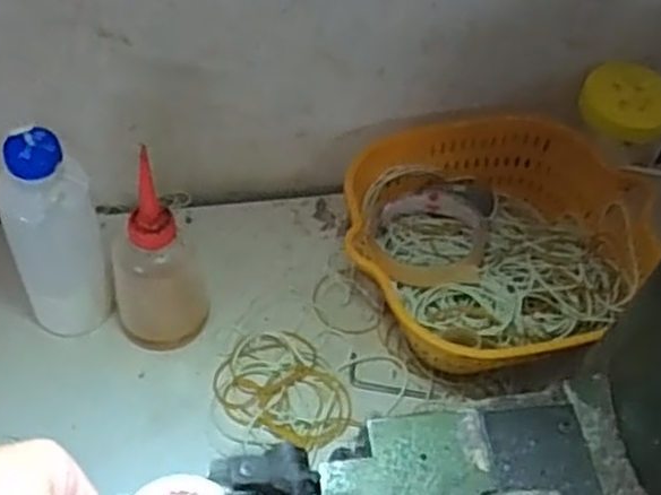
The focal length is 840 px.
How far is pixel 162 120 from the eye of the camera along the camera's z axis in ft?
2.024

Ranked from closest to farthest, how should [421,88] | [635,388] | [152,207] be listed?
[635,388], [152,207], [421,88]

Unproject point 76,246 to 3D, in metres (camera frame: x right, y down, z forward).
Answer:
(-0.159, 0.000, 0.527)

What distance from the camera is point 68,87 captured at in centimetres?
58.1

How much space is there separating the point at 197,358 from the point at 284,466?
24.3 cm

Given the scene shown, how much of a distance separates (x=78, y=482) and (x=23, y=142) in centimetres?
23.0

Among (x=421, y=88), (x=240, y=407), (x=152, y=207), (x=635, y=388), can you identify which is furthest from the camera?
(x=421, y=88)

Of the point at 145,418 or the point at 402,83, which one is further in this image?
the point at 402,83

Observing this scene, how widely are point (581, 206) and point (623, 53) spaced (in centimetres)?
12.1

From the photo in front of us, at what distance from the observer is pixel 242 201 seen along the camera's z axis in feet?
2.272

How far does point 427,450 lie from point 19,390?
324 millimetres

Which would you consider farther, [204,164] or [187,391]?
[204,164]

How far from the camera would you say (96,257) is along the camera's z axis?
55.4cm

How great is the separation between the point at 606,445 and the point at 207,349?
1.006ft

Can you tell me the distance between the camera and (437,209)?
2.035 feet

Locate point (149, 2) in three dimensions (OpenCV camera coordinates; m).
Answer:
(-0.115, -0.156, 0.535)

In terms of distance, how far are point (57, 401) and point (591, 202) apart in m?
0.420

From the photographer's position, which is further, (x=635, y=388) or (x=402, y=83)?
(x=402, y=83)

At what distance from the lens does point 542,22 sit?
23.97 inches

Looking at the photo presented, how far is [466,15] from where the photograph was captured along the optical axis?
0.595 metres

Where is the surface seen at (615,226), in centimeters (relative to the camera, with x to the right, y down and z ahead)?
(20.7, -1.5, 61.7)

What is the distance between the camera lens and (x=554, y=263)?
59.6 cm

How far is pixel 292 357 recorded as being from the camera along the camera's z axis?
1.966 feet
